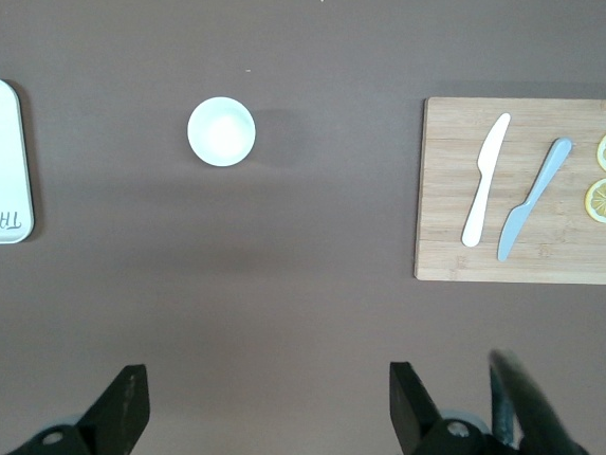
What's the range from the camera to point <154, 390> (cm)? Roughly 60.0 cm.
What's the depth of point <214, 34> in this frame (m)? Roughly 0.512 m.
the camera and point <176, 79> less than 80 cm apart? Yes.
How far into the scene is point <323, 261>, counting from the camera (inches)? Roughly 22.2 in.
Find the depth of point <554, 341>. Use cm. Roughly 57.8 cm.
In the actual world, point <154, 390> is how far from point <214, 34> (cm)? Roughly 50.6 cm.
